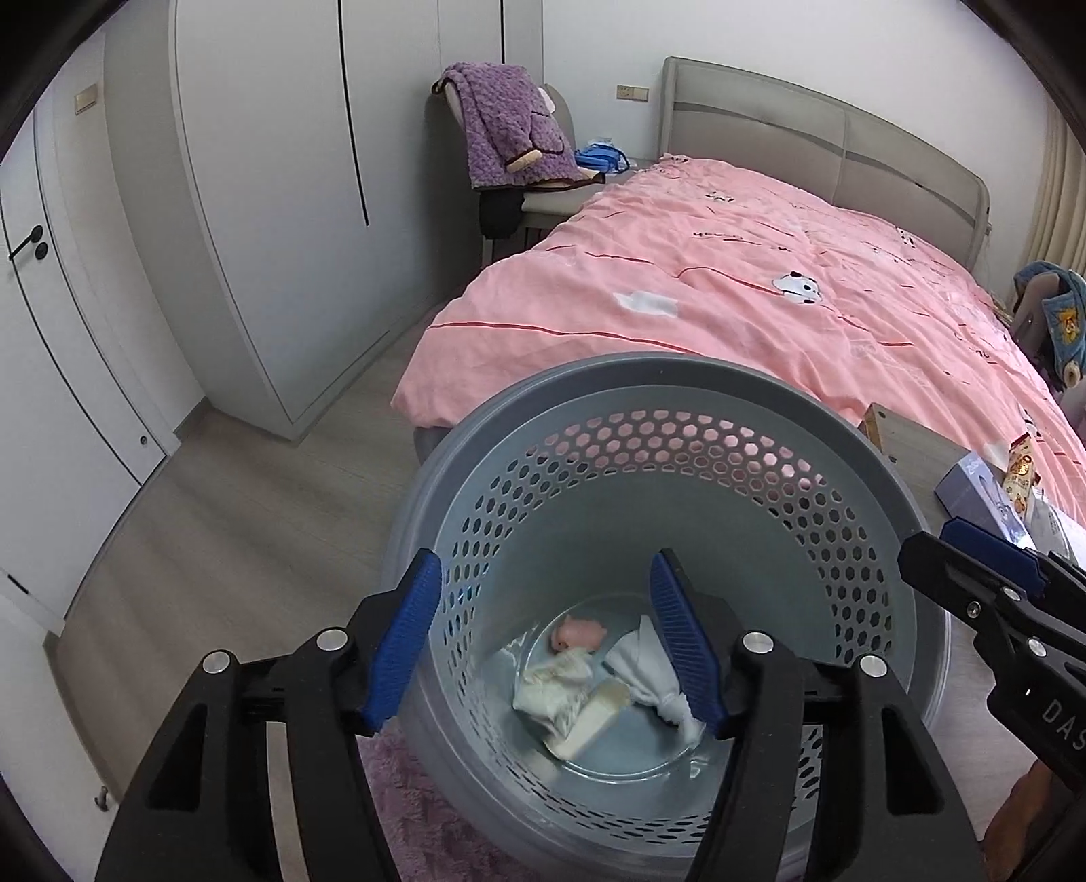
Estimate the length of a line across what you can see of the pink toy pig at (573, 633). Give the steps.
Actual size ≈ 4.9 cm
Endpoints: (551, 634), (606, 632)
Size in pixels = √((606 − 551)² + (634 − 632)²) = 55 px
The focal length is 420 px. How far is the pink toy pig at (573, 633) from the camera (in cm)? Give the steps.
Depth = focal length × actual size / size in pixels = 420 × 4.9 / 55 = 37.4 cm
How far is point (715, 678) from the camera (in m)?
0.068
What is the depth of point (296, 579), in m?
0.813
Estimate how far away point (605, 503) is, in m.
0.293
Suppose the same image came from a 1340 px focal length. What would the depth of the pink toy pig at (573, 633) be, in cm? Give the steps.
Depth = focal length × actual size / size in pixels = 1340 × 4.9 / 55 = 119.4 cm
